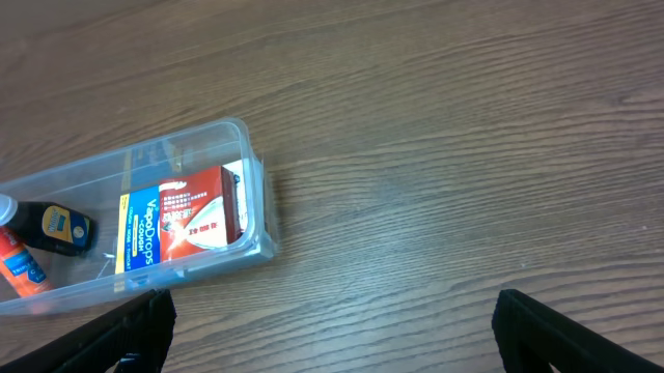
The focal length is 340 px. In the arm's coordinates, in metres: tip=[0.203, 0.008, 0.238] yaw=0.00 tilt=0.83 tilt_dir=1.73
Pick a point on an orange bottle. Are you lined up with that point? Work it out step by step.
Orange bottle: pixel (22, 270)
Going straight down, the gripper lands at: (373, 317)
Error right in the image ≈ -0.370 m
Error up in the image ≈ 0.042 m
Image right, in the arm's axes = (cos(yaw), sin(yaw)) = (cos(0.00), sin(0.00)) = (1.000, 0.000)
Image up, in the arm's axes = (-sin(yaw), cos(yaw)) = (0.000, 1.000)
Move = error right × image right + error up × image up = -0.370 × (1.000, 0.000) + 0.042 × (0.000, 1.000) = (-0.370, 0.042) m
New position = tip + move = (0.203, 0.008) + (-0.370, 0.042) = (-0.167, 0.050) m
Distance to move = √((-0.370)² + 0.042²) = 0.372 m
Lined up (within 0.02 m)? 0.372 ≥ 0.02, so no
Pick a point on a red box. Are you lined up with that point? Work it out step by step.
Red box: pixel (199, 224)
Going straight down, the gripper lands at: (373, 317)
Error right in the image ≈ -0.157 m
Error up in the image ≈ 0.081 m
Image right, in the arm's axes = (cos(yaw), sin(yaw)) = (cos(0.00), sin(0.00)) = (1.000, 0.000)
Image up, in the arm's axes = (-sin(yaw), cos(yaw)) = (0.000, 1.000)
Move = error right × image right + error up × image up = -0.157 × (1.000, 0.000) + 0.081 × (0.000, 1.000) = (-0.157, 0.081) m
New position = tip + move = (0.203, 0.008) + (-0.157, 0.081) = (0.046, 0.089) m
Distance to move = √((-0.157)² + 0.081²) = 0.177 m
Lined up (within 0.02 m)? 0.177 ≥ 0.02, so no
